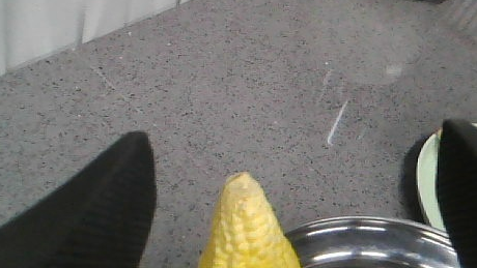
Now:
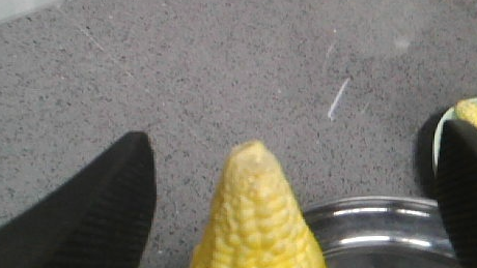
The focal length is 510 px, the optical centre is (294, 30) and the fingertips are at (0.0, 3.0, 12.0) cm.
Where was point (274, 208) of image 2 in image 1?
[258, 223]
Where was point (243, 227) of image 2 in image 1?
[235, 238]
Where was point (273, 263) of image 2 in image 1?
[258, 266]
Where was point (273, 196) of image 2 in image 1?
[257, 214]
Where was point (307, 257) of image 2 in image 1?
[285, 261]
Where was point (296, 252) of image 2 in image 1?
[276, 258]
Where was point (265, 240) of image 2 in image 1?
[251, 248]
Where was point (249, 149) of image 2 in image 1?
[239, 178]
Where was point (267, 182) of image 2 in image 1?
[252, 203]
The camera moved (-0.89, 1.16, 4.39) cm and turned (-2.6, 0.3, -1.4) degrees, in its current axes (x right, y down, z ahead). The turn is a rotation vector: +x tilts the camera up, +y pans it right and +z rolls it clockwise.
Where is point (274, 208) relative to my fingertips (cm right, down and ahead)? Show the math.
Match in image 1: (258, 223)
Lens distortion: small
Without the rotation = (258, 223) rotated by (2.6, -0.3, 1.4) degrees = (252, 196)
Shift in x = 252 − 274 = -22 px
Pixels from centre = 252 − 294 = -42 px
Depth = (focal length × move right − pixels from centre × move ahead) / shift = (510 × (-0.89) − (-42) × 4.39) / (-22) = (-453.9 − (-184.38)) / (-22) = -269.52 / (-22) = 12.3 cm
Right of the camera = (x − centre x) × depth / focal length = (274 − 294) × 12.3 / 510 = -0.5 cm
Down from the camera = (y − centre y) × depth / focal length = (208 − 30) × 12.3 / 510 = 4.3 cm
Offset = (right, down, depth) − fingertips = (-0.5, 4.3, 12.3) − (0.0, 3.0, 12.0) = (-0.5, 1.3, 0.3) cm
Would the fingertips close on that exact spot? maybe
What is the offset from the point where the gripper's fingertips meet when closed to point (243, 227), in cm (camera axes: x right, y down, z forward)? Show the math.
Match in image 1: (235, 238)
Lens distortion: small
Without the rotation = (235, 238) rotated by (2.6, -0.3, 1.4) degrees = (229, 210)
Shift in y = 210 − 227 = -17 px
Pixels from centre = 210 − 30 = 180 px
Depth = (focal length × move down − pixels from centre × move ahead) / shift = (510 × 1.16 − 180 × 4.39) / (-17) = (591.6 − 790.2) / (-17) = -198.6 / (-17) = 11.7 cm
Right of the camera = (x − centre x) × depth / focal length = (243 − 294) × 11.7 / 510 = -1.2 cm
Down from the camera = (y − centre y) × depth / focal length = (227 − 30) × 11.7 / 510 = 4.5 cm
Offset = (right, down, depth) − fingertips = (-1.2, 4.5, 11.7) − (0.0, 3.0, 12.0) = (-1.2, 1.5, -0.3) cm
Would the fingertips close on that exact spot? maybe
